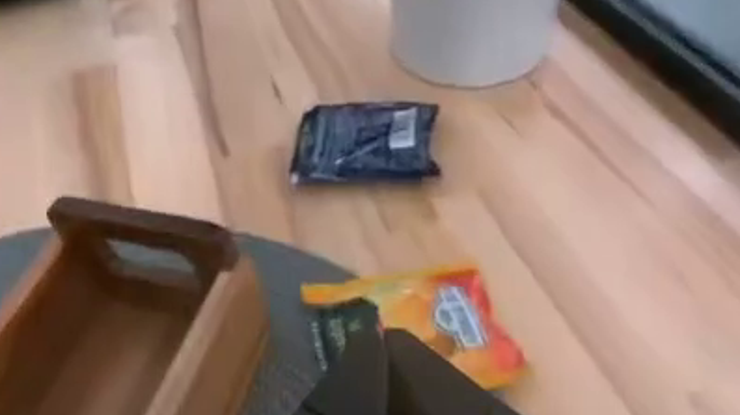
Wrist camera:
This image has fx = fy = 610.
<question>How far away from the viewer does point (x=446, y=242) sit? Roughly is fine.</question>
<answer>~27 cm</answer>
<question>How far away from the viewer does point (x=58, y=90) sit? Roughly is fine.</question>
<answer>~37 cm</answer>
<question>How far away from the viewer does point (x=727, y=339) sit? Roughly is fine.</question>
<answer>~24 cm</answer>
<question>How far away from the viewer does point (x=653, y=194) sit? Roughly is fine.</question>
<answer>~29 cm</answer>
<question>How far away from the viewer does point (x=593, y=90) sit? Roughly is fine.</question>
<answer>~35 cm</answer>
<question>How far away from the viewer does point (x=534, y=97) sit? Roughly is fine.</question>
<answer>~35 cm</answer>
